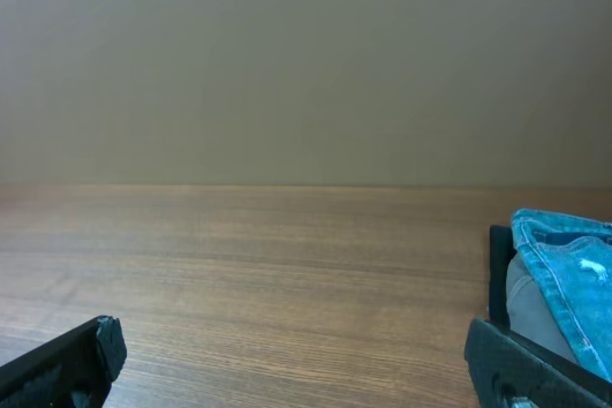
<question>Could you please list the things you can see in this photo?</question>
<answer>I can see a brown wood-grain surface, a plain wall, some blue denim, grey and black fabric items at the right, and two dark gripper fingers.</answer>
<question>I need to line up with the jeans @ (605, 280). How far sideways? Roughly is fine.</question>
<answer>Right: 259 millimeters</answer>
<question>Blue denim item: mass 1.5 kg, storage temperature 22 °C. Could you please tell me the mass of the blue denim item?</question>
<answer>The mass of the blue denim item is 1.5 kg.</answer>
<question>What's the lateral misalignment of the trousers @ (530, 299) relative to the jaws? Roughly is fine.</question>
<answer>Right: 192 millimeters</answer>
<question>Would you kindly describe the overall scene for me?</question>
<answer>The view looks across a mostly empty brown wood-grain surface towards a plain greyish-beige wall. Some fabric items, including a faded blue denim one, sit together at the right edge. Two dark gripper fingers reach in from the lower corners.</answer>
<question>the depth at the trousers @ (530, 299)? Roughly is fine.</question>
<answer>Approx. 304 millimeters</answer>
